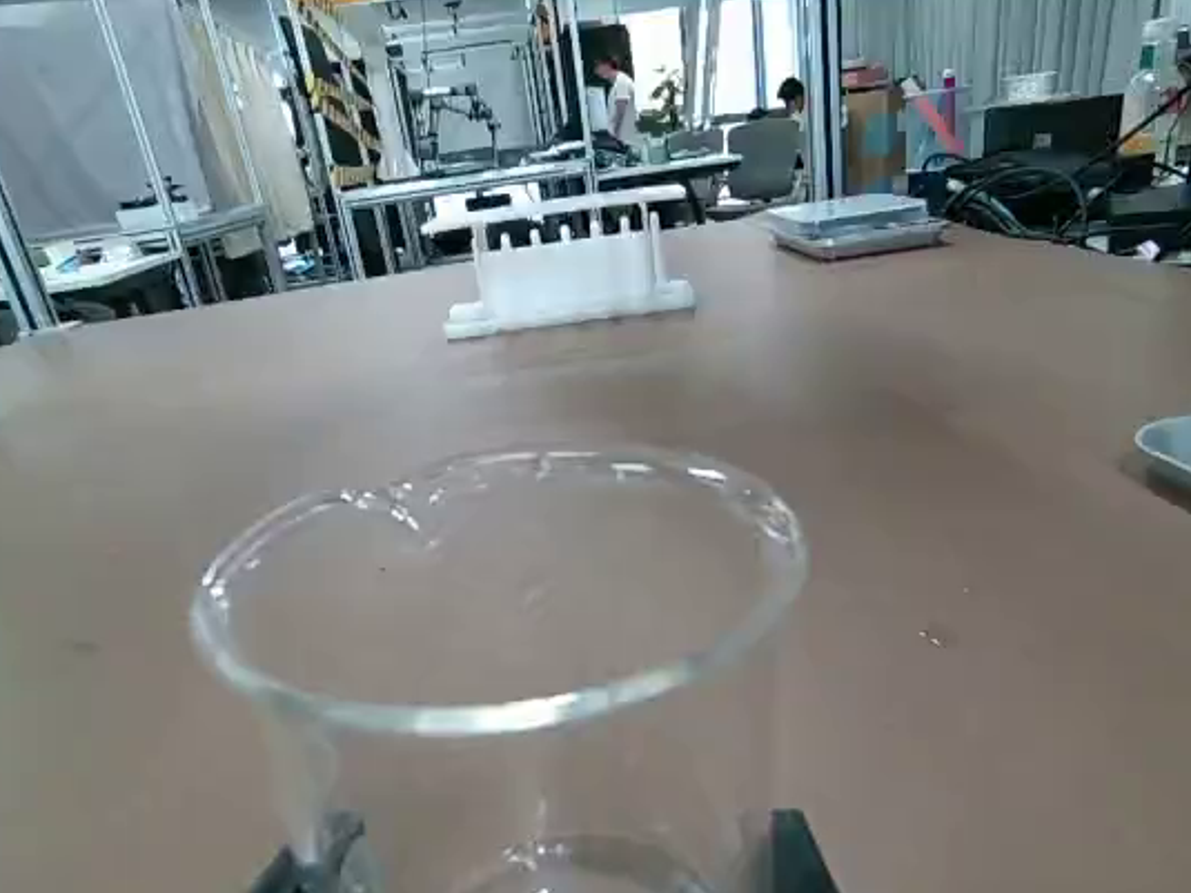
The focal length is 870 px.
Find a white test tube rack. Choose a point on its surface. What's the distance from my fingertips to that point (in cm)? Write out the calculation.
Where the fingertips would meet: pixel (563, 829), depth: about 15.6 cm
White test tube rack: pixel (599, 277), depth: about 75.3 cm
Ahead = object depth - fingertip depth = 75.3 - 15.6 = 59.7 cm
Right of the fingertips: about -0.1 cm
Down from the fingertips: about -27.3 cm
Straight-line distance = sqrt(ahead^2 + right^2 + down^2) = sqrt(59.7^2 + (-0.1)^2 + (-27.3)^2) = 65.6 cm
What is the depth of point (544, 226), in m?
0.754
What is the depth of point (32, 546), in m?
0.428
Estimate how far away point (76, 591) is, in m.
0.369
